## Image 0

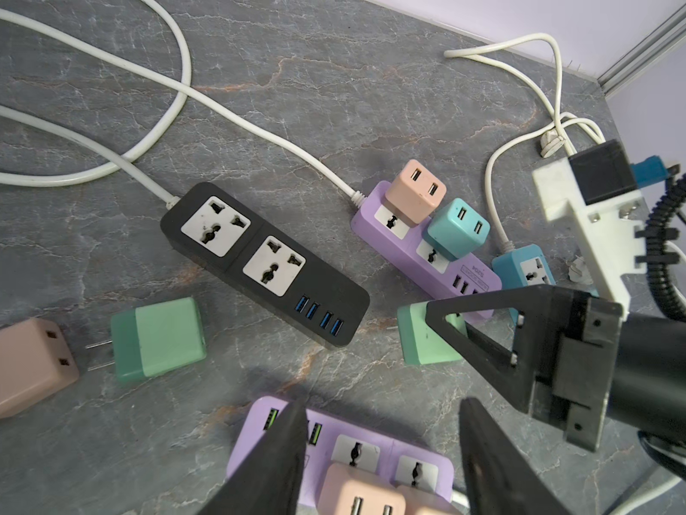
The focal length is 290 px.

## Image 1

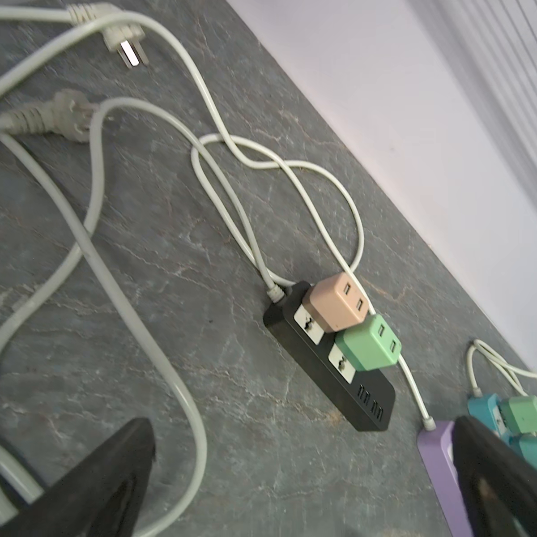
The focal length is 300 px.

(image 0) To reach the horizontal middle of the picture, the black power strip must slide right.
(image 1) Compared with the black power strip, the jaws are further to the left in the image.
